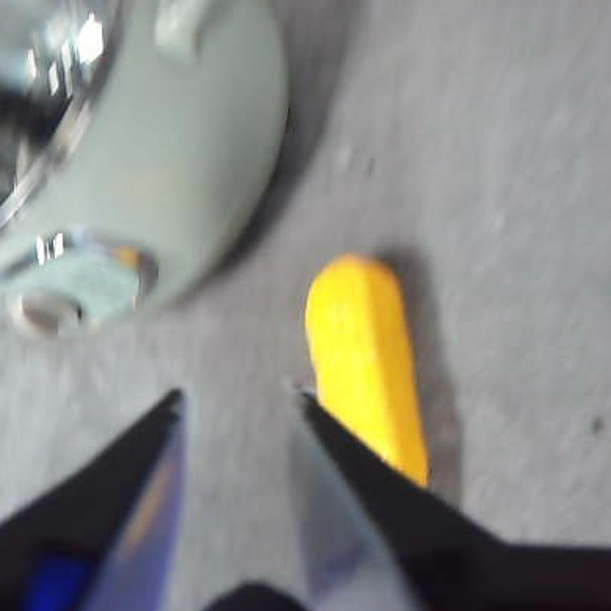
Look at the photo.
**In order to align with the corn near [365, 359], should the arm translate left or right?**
right

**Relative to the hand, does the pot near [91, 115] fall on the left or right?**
left

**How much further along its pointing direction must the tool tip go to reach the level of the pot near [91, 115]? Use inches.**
roughly 7.7 inches

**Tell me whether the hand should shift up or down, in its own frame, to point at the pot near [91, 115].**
up

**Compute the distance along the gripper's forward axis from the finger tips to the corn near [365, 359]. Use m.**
roughly 0.151 metres

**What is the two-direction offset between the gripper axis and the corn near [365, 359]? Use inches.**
right by 2.0 inches; down by 2.8 inches

